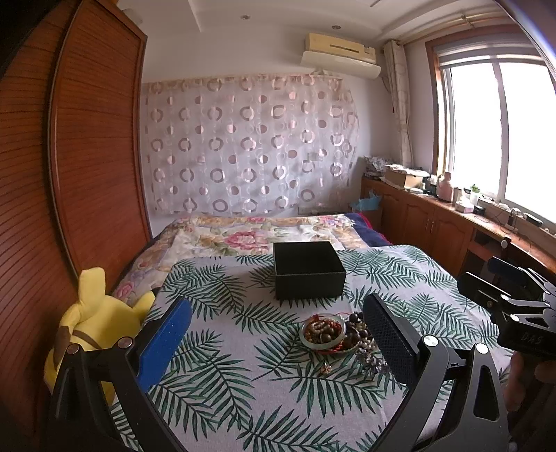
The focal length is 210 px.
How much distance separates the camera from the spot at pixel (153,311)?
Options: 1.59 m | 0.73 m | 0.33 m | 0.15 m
0.33 m
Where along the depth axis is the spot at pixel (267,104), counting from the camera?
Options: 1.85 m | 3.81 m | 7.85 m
1.85 m
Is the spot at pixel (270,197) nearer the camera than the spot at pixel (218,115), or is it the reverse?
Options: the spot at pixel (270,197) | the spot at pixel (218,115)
the spot at pixel (218,115)
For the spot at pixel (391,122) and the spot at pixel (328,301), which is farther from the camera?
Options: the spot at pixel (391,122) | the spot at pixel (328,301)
the spot at pixel (391,122)
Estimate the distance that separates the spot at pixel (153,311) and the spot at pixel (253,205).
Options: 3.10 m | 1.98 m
1.98 m
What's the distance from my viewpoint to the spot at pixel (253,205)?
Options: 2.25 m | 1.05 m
2.25 m
